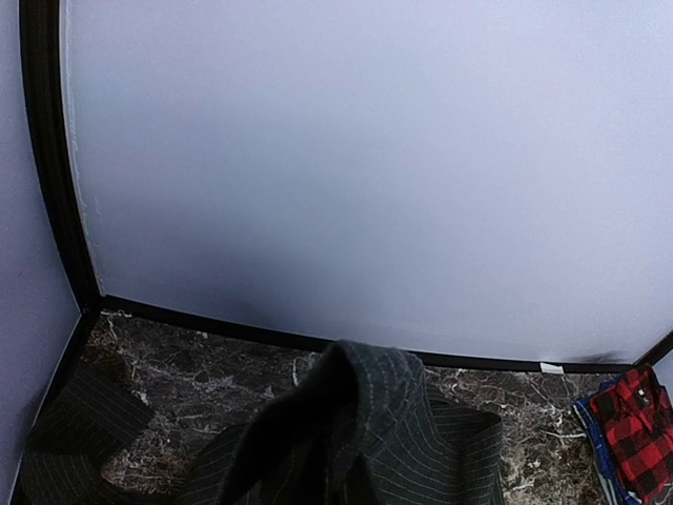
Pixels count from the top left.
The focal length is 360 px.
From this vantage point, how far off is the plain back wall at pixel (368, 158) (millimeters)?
333 mm

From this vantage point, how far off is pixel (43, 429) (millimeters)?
283 mm

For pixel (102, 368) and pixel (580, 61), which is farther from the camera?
Pixel (102, 368)

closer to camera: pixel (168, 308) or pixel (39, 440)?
Pixel (39, 440)

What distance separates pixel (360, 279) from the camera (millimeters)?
439 mm

